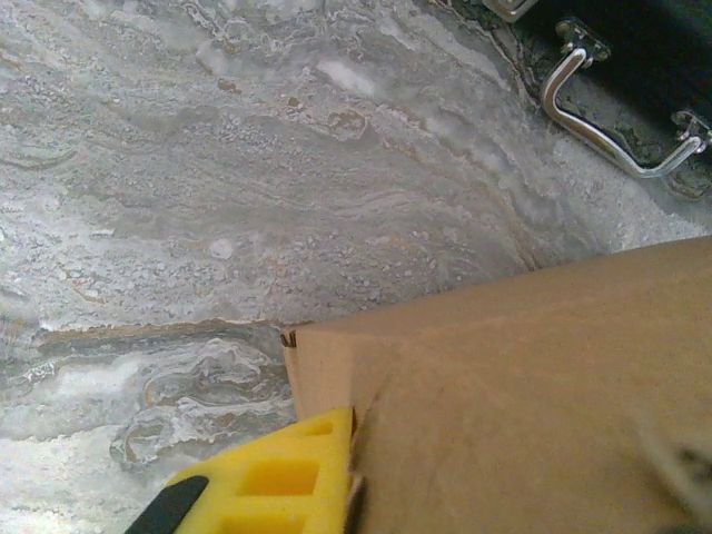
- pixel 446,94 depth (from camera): 25.3 centimetres
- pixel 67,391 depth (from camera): 19.7 centimetres
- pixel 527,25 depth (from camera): 25.9 centimetres
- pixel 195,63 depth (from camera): 21.6 centimetres
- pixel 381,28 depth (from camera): 24.3 centimetres
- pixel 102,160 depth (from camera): 20.3 centimetres
